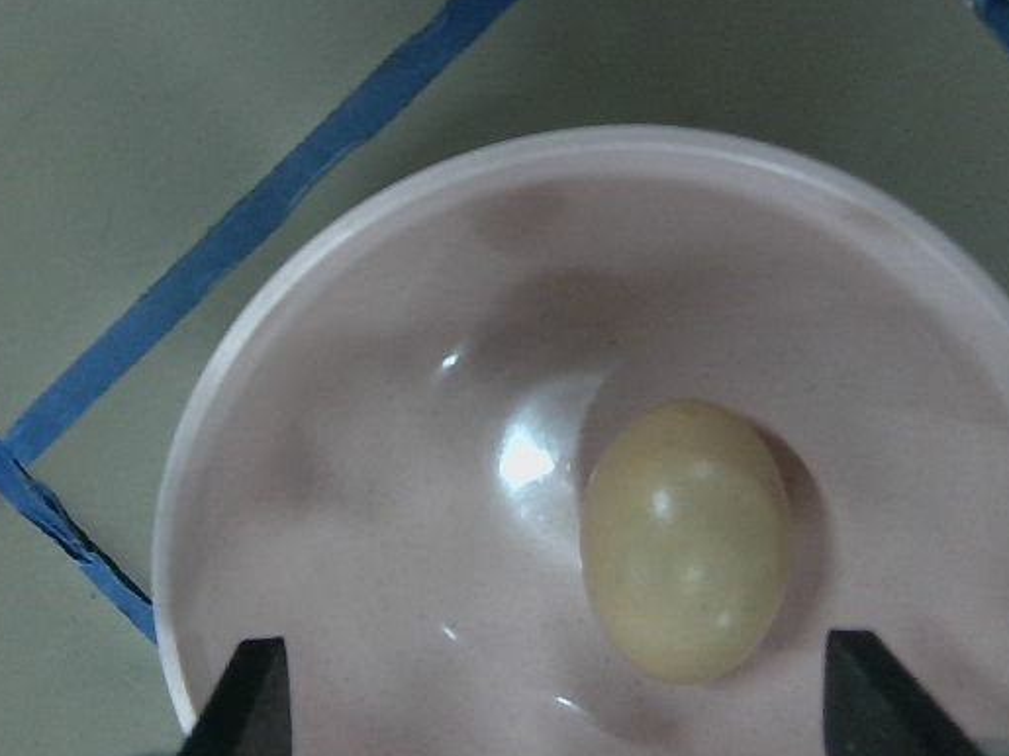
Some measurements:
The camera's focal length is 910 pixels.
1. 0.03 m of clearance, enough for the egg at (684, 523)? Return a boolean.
False
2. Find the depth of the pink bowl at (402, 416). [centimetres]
That's 19.4 cm.
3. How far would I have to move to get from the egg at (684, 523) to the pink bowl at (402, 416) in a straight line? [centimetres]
About 6.2 cm.
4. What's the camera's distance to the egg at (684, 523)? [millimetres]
Somewhere near 181 mm.
